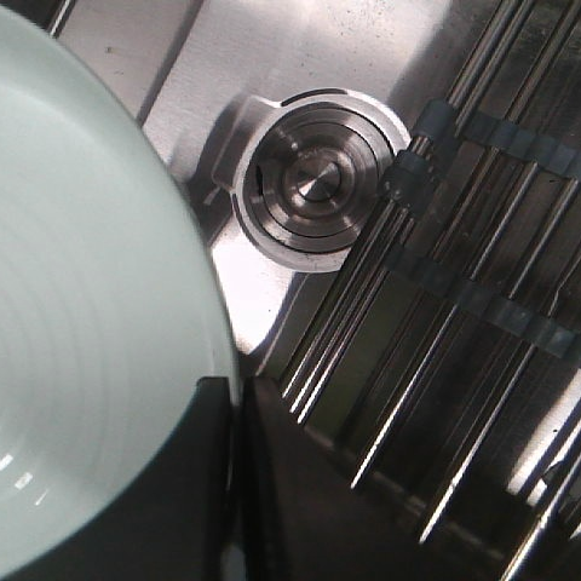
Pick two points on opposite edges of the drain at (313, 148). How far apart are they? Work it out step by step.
True size: about 13.9 cm
Edge pixels: (260, 248), (344, 91)
Size in the image = sqrt((344 - 260)^2 + (248 - 91)^2) = 178 px
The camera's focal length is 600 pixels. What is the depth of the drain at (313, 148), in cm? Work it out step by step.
Depth = focal length * true size / size in the image = 600 * 13.9 / 178 = 46.9 cm
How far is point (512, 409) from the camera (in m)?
0.386
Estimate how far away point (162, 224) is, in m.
0.138
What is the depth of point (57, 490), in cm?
15.3
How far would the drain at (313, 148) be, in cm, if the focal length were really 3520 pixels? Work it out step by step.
Depth = focal length * true size / size in the image = 3520 * 13.9 / 178 = 274.9 cm
